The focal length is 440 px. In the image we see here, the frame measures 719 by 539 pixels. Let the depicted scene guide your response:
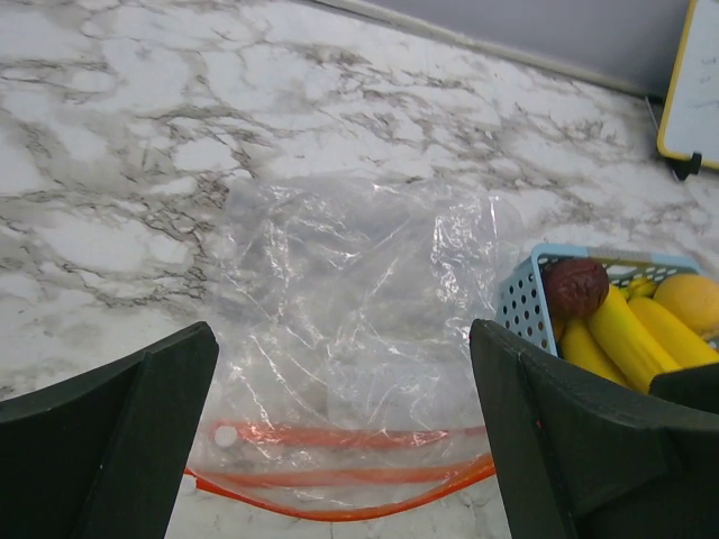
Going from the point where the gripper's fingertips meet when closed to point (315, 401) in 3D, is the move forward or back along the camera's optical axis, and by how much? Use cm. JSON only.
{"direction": "forward", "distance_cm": 19.8}

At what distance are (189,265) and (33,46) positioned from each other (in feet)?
0.856

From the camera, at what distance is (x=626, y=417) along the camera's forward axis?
0.068 metres

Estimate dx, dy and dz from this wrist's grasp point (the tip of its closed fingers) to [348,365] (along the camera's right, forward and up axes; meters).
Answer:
(-0.004, 0.190, -0.051)

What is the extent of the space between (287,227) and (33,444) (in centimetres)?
35.1

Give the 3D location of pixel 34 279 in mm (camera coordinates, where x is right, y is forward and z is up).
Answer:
(-250, 330, -3)

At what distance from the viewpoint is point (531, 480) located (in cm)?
9.9

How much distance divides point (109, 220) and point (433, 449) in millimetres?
331

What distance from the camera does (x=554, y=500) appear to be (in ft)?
0.287

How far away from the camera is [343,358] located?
0.344 metres

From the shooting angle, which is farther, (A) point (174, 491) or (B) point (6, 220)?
(B) point (6, 220)

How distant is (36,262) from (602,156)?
0.658 m

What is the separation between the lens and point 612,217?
0.559 metres

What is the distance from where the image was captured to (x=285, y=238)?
1.329 feet

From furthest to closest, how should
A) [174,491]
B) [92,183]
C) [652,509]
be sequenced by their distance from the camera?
[92,183]
[174,491]
[652,509]

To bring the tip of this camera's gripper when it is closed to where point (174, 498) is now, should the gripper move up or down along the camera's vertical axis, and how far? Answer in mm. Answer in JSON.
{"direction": "down", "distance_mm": 40}

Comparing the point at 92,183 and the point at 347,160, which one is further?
the point at 347,160

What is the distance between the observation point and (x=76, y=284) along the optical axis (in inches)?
13.30

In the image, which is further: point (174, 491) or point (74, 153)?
point (74, 153)

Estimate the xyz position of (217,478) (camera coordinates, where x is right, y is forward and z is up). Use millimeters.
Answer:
(-105, 315, -146)

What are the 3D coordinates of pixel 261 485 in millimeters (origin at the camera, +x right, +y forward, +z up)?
(-75, 321, -154)

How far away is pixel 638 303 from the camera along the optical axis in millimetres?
394

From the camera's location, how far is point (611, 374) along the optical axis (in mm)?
378

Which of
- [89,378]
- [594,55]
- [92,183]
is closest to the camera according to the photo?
[89,378]

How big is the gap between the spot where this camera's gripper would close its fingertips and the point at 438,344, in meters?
0.219

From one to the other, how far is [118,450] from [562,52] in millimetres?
763

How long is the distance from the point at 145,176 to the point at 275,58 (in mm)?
208
